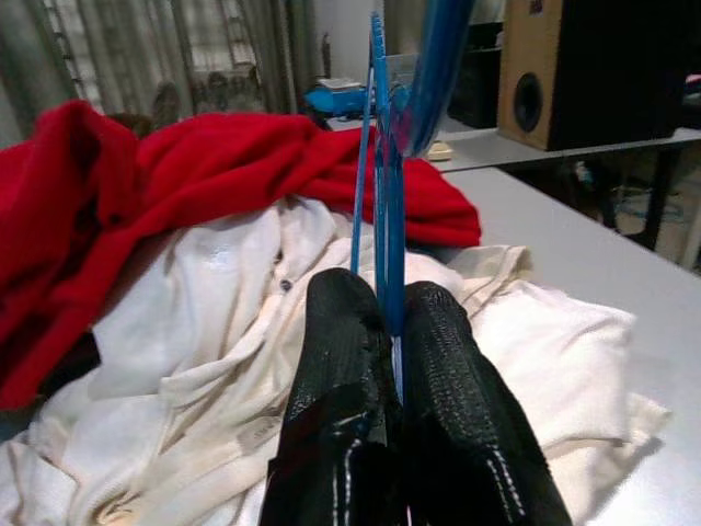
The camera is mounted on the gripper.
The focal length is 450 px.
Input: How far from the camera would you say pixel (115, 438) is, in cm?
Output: 22.7 cm
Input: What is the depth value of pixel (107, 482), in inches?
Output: 8.4 in
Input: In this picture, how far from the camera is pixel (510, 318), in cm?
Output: 29.3 cm
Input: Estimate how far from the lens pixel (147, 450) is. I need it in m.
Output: 0.223 m
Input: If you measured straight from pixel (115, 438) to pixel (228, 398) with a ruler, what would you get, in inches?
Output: 2.4 in
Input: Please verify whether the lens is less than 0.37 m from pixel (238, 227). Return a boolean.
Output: true
